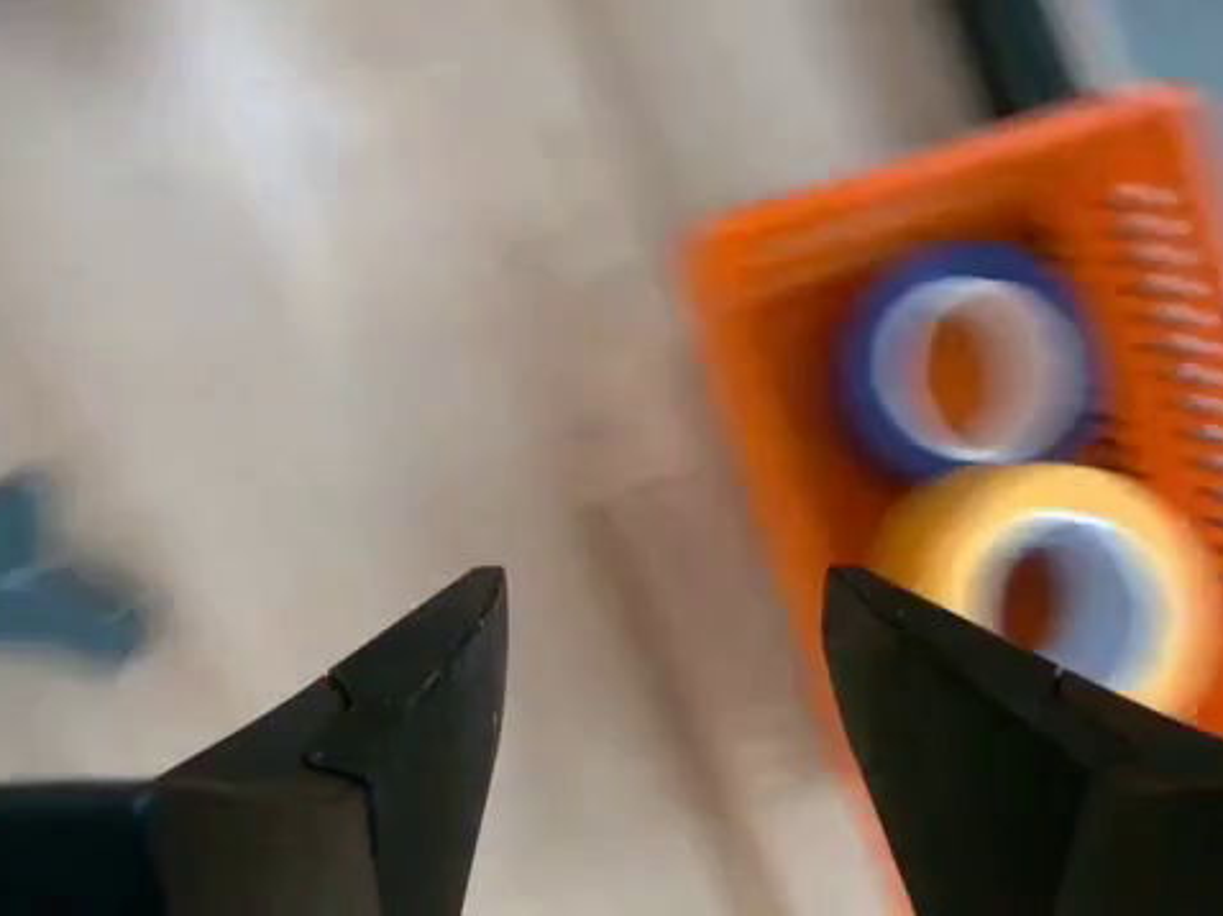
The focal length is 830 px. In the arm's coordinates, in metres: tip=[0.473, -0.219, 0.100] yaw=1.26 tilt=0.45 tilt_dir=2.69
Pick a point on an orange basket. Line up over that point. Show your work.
Orange basket: at (1057, 182)
Going straight down, the gripper lands at: (617, 565)
Error right in the image: about 0.103 m
Error up in the image: about 0.093 m
Image right, in the arm's axes = (cos(yaw), sin(yaw)) = (cos(1.26), sin(1.26)) = (0.306, 0.952)
Image up, in the arm's axes = (-sin(yaw), cos(yaw)) = (-0.952, 0.306)
Move = error right * image right + error up * image up = 0.103 * (0.306, 0.952) + 0.093 * (-0.952, 0.306) = (-0.057, 0.127) m
Goal = tip + move = (0.473, -0.219) + (-0.057, 0.127) = (0.416, -0.092) m
Distance to move = sqrt((-0.057)^2 + 0.127^2) = 0.139 m
Lined up already (within 0.02 m)? 0.139 >= 0.02, so no
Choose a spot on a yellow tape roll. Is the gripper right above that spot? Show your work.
Yellow tape roll: at (996, 515)
Going straight down, the gripper lands at: (617, 565)
Error right in the image: about 0.077 m
Error up in the image: about 0.013 m
Image right, in the arm's axes = (cos(yaw), sin(yaw)) = (cos(1.26), sin(1.26)) = (0.306, 0.952)
Image up, in the arm's axes = (-sin(yaw), cos(yaw)) = (-0.952, 0.306)
Move = error right * image right + error up * image up = 0.077 * (0.306, 0.952) + 0.013 * (-0.952, 0.306) = (0.011, 0.077) m
Goal = tip + move = (0.473, -0.219) + (0.011, 0.077) = (0.484, -0.142) m
Distance to move = sqrt(0.011^2 + 0.077^2) = 0.078 m
Lined up (within 0.02 m)? 0.078 >= 0.02, so no
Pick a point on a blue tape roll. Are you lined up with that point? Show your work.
Blue tape roll: at (988, 285)
Going straight down, the gripper lands at: (617, 565)
Error right in the image: about 0.086 m
Error up in the image: about 0.068 m
Image right, in the arm's axes = (cos(yaw), sin(yaw)) = (cos(1.26), sin(1.26)) = (0.306, 0.952)
Image up, in the arm's axes = (-sin(yaw), cos(yaw)) = (-0.952, 0.306)
Move = error right * image right + error up * image up = 0.086 * (0.306, 0.952) + 0.068 * (-0.952, 0.306) = (-0.038, 0.103) m
Goal = tip + move = (0.473, -0.219) + (-0.038, 0.103) = (0.435, -0.116) m
Distance to move = sqrt((-0.038)^2 + 0.103^2) = 0.110 m
Lined up (within 0.02 m)? 0.110 >= 0.02, so no
